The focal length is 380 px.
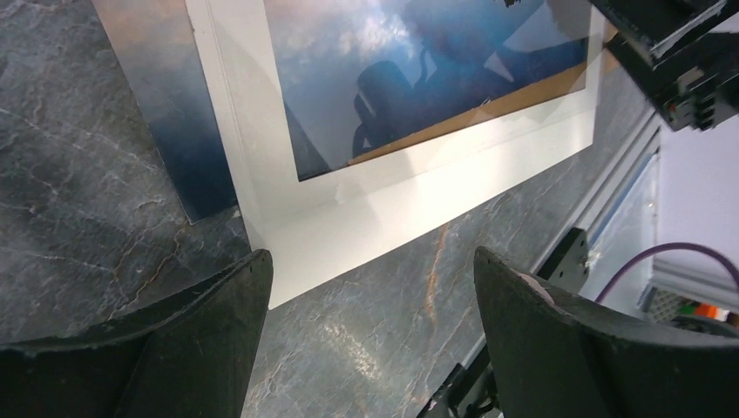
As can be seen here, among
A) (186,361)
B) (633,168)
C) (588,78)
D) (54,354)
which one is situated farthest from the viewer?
(633,168)

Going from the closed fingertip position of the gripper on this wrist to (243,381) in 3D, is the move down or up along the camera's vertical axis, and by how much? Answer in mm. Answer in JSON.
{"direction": "down", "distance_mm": 35}

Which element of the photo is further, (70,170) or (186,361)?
(70,170)

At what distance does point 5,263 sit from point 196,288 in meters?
0.053

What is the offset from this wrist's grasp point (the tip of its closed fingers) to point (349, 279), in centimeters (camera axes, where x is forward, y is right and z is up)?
(3.5, -1.1, -1.5)

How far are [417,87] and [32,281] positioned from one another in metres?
0.162

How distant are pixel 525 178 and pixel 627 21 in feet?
0.359

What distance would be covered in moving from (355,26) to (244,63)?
50 mm

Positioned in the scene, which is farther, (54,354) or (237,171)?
(237,171)

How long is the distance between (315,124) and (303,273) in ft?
0.210

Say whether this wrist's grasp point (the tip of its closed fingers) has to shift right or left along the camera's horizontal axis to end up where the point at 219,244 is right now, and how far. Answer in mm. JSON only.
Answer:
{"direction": "left", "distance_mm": 56}

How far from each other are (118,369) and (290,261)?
100 millimetres

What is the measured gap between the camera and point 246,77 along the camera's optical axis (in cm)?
13.1

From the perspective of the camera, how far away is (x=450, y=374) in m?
0.267

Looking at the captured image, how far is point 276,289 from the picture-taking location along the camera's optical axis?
0.522 feet

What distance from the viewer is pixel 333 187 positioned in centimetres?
16.5

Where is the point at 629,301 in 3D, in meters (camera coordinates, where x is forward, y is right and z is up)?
(0.522, 0.355, -0.128)

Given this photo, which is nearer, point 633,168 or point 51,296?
point 51,296

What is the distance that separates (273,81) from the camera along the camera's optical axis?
137 millimetres

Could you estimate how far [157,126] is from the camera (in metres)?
0.117

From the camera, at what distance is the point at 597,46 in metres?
0.292

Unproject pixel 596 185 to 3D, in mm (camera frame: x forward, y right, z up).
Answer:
(359, 212, 24)

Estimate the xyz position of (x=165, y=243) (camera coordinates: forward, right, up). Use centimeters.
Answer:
(12.7, -7.1, -1.1)

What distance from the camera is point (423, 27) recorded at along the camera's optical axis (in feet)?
0.577

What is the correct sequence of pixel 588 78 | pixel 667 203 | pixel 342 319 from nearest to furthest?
pixel 342 319 → pixel 588 78 → pixel 667 203

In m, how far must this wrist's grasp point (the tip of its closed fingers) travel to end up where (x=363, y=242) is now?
0.036

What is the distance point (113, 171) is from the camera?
0.371 ft
